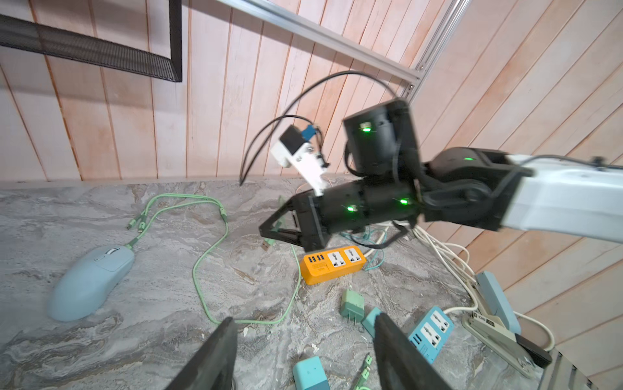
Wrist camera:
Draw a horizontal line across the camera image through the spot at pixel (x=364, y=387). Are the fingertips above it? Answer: yes
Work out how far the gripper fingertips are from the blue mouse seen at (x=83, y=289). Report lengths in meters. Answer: ~0.351 meters
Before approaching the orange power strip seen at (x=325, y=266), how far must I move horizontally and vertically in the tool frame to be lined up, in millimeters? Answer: 40 millimeters to the right and 230 millimeters down
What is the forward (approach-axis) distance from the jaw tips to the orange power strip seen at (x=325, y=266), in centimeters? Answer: ~28.1 centimeters
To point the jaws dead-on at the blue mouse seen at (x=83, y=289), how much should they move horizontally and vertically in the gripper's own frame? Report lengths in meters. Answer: 0.290 meters to the left and 0.137 meters down
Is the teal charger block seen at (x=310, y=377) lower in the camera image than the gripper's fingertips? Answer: yes
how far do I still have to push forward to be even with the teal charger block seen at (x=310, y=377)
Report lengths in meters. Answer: ~0.106 meters
